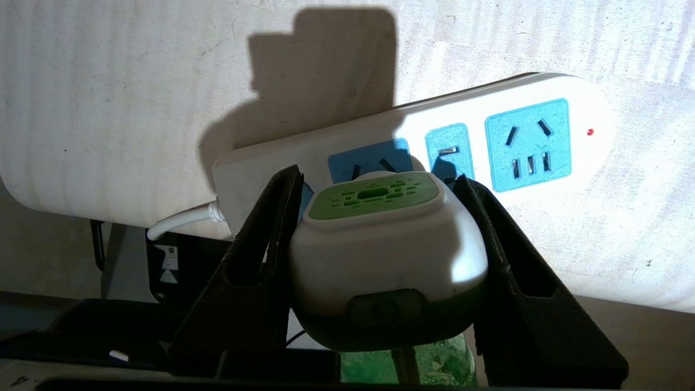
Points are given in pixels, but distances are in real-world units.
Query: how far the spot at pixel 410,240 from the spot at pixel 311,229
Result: 2.5 cm
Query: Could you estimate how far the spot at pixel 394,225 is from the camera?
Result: 8.4 cm
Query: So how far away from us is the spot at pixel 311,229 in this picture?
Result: 8.8 cm
